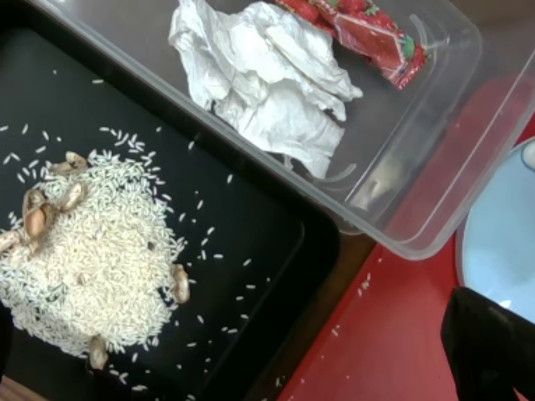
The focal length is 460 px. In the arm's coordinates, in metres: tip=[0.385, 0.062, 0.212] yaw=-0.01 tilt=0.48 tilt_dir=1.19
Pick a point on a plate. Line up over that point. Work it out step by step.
Plate: at (523, 266)
Where the gripper would land: (167, 195)
Offset right in the image: about 0.287 m
Offset up in the image: about -0.061 m
Image right, in the arm's axes = (cos(yaw), sin(yaw)) = (cos(-0.01), sin(-0.01)) = (1.000, -0.010)
Image up, in the arm's axes = (-sin(yaw), cos(yaw)) = (0.010, 1.000)
Move = offset right * image right + offset up * image up = 0.287 * (1.000, -0.010) + (-0.061) * (0.010, 1.000) = (0.286, -0.064) m
Goal = tip + move = (0.385, 0.062) + (0.286, -0.064) = (0.671, -0.002) m
Distance to move = sqrt(0.286^2 + (-0.064)^2) = 0.293 m
Lined up to begin with (within 0.02 m)? 0.293 >= 0.02, so no
